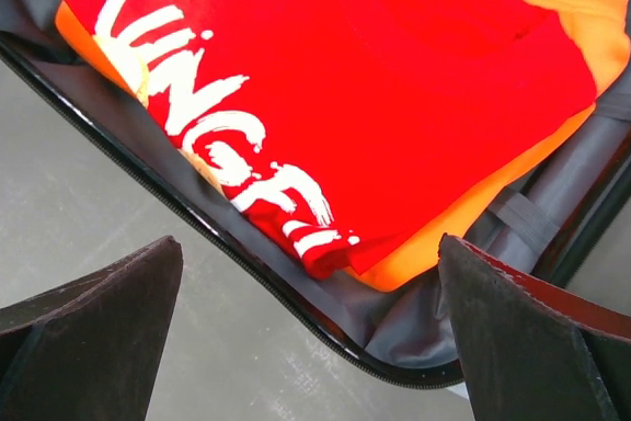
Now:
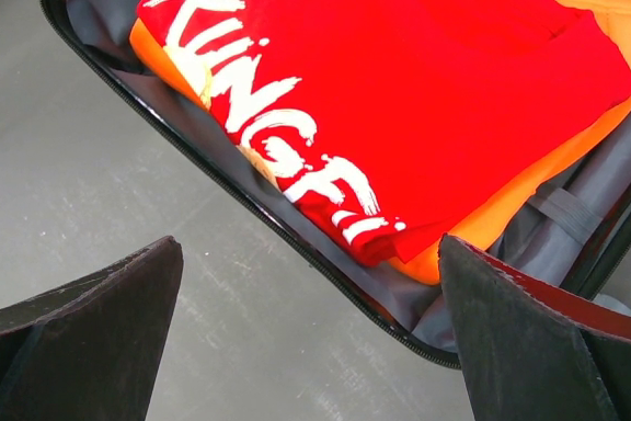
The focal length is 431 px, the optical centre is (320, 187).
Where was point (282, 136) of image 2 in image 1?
[227, 141]
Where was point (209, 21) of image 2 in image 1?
[145, 8]
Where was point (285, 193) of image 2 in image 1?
[232, 202]
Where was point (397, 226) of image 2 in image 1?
[350, 240]
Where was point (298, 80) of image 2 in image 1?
[245, 79]
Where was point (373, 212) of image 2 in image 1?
[326, 222]
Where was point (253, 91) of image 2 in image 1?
[195, 90]
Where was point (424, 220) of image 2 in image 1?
[379, 233]
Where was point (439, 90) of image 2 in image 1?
[397, 93]
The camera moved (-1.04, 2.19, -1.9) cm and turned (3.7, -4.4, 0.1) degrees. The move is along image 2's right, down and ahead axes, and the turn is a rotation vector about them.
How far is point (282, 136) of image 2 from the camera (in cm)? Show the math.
Match in image 1: (227, 141)
Lens distortion: small
Corrected for the turn = (227, 141) rotated by (-3.7, 4.4, -0.1) degrees = (261, 170)
Shift in y = 170 - 136 = 34 px
Pixels from centre = 170 - 187 = -17 px
Depth = (focal length · move down - pixels from centre · move ahead) / shift = (431 · 2.19 - (-17) · (-1.9)) / 34 = (943.89 - 32.3) / 34 = 911.59 / 34 = 26.8 cm
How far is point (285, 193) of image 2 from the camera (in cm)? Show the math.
Match in image 1: (232, 202)
Lens distortion: small
Corrected for the turn = (232, 202) rotated by (-3.7, 4.4, -0.1) degrees = (266, 230)
Shift in y = 230 - 193 = 37 px
Pixels from centre = 230 - 187 = 43 px
Depth = (focal length · move down - pixels from centre · move ahead) / shift = (431 · 2.19 - 43 · (-1.9)) / 37 = (943.89 - (-81.7)) / 37 = 1025.59 / 37 = 27.7 cm
